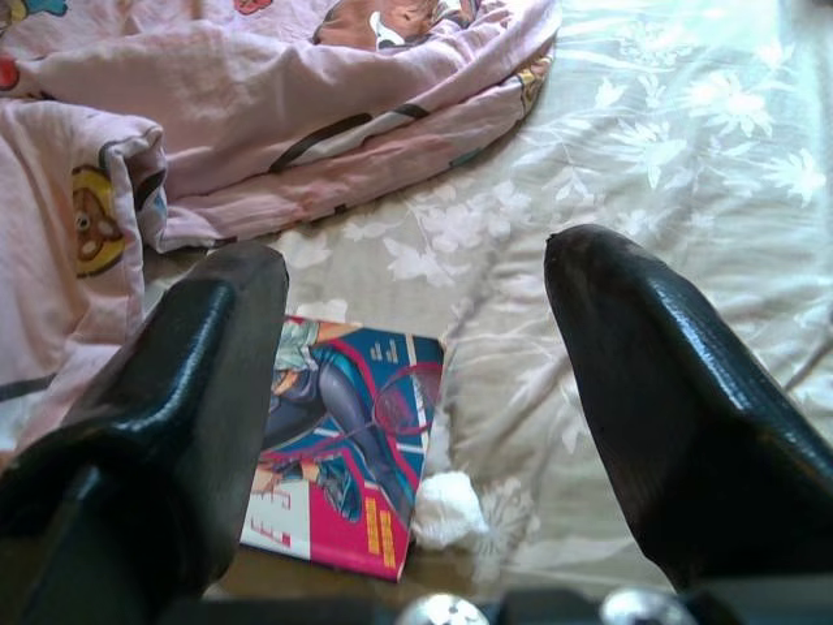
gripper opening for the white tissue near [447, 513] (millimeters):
38
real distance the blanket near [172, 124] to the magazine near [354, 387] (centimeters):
25.8
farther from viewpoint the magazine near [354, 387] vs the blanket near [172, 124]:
blanket
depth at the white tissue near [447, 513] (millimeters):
290
